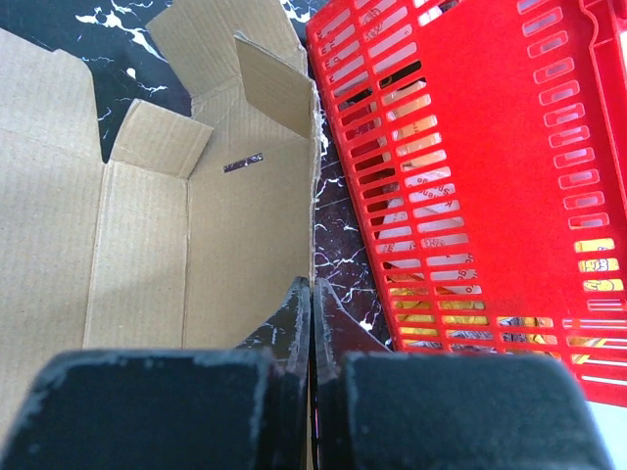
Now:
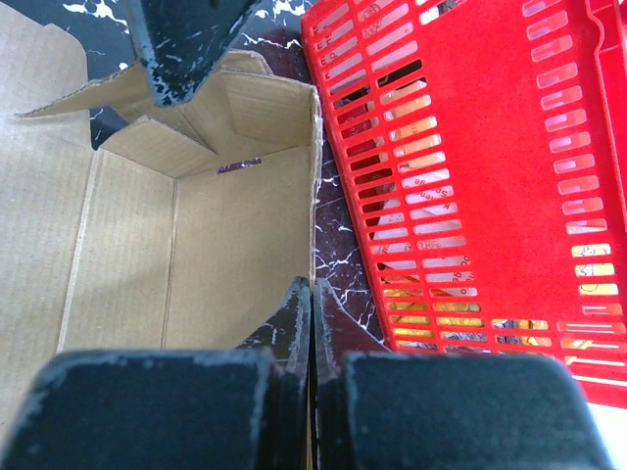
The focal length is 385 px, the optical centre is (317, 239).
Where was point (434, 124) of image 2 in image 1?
[435, 123]
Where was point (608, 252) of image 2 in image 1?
[612, 247]
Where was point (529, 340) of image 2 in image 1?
[535, 338]
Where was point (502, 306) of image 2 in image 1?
[506, 304]
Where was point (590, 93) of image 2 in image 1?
[587, 88]
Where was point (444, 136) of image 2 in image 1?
[444, 134]
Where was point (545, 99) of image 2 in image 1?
[543, 94]
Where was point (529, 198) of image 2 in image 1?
[530, 194]
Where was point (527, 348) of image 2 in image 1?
[533, 346]
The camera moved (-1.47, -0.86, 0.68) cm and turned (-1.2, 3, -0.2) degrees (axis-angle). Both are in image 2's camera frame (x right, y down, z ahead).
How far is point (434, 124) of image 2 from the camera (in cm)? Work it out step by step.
In image 1: (435, 123)
Lens distortion: small
Without the rotation = (435, 123) rotated by (1.2, -3, 0.2) degrees = (414, 116)
Shift in x = 414 − 434 = -20 px
Pixels from centre = 414 − 317 = 97 px
Depth = (focal length × move right − pixels from centre × move ahead) / shift = (385 × (-1.47) − 97 × 0.68) / (-20) = (-565.95 − 65.96) / (-20) = -631.91 / (-20) = 31.6 cm
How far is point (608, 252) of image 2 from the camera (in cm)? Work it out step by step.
In image 1: (612, 247)
Lens distortion: small
Without the rotation = (612, 247) rotated by (1.2, -3, 0.2) degrees = (581, 240)
Shift in x = 581 − 608 = -27 px
Pixels from centre = 581 − 317 = 264 px
Depth = (focal length × move right − pixels from centre × move ahead) / shift = (385 × (-1.47) − 264 × 0.68) / (-27) = (-565.95 − 179.52) / (-27) = -745.47 / (-27) = 27.6 cm
